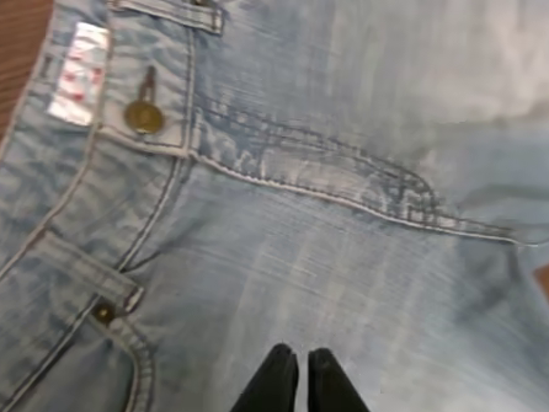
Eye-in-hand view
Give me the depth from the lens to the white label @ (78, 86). ~7.6 inches
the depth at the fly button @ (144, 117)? ~7.9 inches
